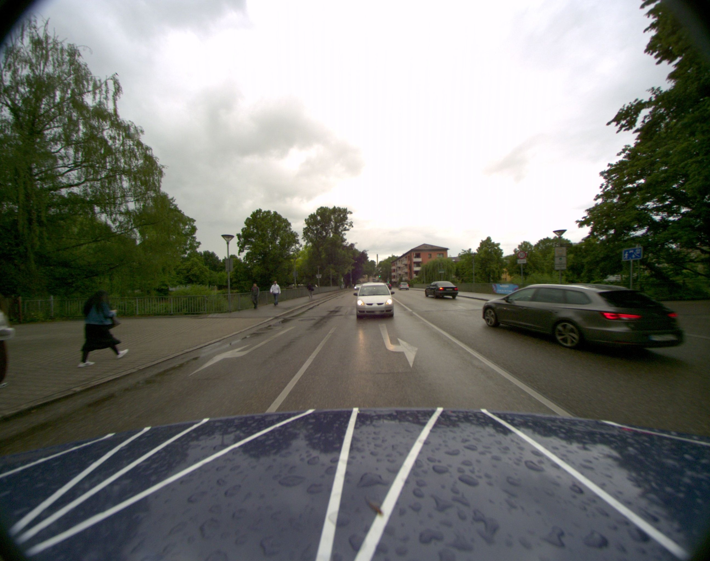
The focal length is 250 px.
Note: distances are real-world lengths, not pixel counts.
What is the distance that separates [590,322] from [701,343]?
1320 mm

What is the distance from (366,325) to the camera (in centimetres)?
1124

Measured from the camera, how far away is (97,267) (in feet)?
62.8

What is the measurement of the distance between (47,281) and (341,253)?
161ft

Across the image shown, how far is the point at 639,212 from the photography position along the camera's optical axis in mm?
15602

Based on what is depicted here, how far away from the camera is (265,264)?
58.7m

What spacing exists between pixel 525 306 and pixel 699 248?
21596 millimetres

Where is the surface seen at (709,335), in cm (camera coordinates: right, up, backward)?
(553, -82, -391)

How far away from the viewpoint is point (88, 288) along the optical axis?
60.7 feet

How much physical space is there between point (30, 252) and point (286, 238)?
43332 mm

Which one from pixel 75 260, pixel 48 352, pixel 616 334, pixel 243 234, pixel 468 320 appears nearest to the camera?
pixel 616 334

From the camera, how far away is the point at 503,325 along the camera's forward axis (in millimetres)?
7379

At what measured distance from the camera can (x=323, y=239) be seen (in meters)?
64.8

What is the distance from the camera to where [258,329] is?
9.89 metres

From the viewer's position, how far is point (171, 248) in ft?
73.3

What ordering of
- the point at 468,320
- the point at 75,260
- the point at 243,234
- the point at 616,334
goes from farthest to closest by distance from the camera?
the point at 243,234
the point at 75,260
the point at 468,320
the point at 616,334

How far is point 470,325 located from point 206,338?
9.17 meters

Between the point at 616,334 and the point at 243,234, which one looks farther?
the point at 243,234

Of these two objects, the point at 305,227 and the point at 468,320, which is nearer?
the point at 468,320

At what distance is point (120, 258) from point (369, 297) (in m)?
19.6

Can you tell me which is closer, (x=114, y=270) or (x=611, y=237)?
(x=611, y=237)

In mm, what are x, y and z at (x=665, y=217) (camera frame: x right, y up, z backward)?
(24324, 5153, -19605)

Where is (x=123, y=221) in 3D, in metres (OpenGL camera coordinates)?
(-19.34, 5.12, -20.67)
